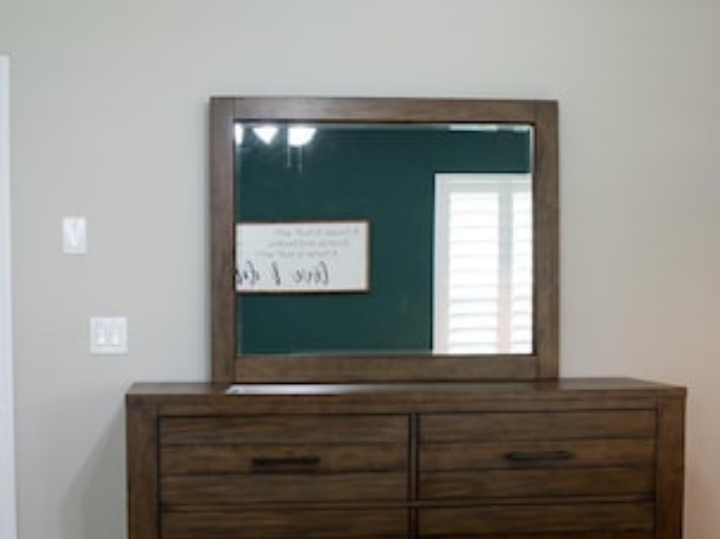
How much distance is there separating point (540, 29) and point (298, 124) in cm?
88

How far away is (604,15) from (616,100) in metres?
0.29

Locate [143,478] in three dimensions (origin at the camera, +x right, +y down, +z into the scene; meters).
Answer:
(-0.61, 0.59, 2.44)

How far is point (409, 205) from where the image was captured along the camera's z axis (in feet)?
9.85

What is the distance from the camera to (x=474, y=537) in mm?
2628

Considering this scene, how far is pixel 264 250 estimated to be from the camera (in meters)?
2.90

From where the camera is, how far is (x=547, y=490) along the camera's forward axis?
2669 millimetres

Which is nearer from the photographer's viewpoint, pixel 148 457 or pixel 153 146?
pixel 148 457

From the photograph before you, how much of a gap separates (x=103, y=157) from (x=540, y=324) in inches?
60.9

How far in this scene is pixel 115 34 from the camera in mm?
2921

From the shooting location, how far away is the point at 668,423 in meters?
2.74

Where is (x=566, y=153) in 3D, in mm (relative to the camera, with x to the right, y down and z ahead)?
(679, -381, 3150)

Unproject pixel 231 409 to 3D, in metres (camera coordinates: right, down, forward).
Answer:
(-0.37, 0.40, 2.50)

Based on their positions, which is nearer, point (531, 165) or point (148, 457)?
point (148, 457)

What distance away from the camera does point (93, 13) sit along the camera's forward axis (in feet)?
9.57

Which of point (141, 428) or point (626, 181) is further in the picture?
point (626, 181)

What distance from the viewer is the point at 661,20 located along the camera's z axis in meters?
3.23

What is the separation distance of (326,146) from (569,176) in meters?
0.83

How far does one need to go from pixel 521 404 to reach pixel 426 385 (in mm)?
344

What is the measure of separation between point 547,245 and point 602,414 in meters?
0.63

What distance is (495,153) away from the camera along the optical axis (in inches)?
121
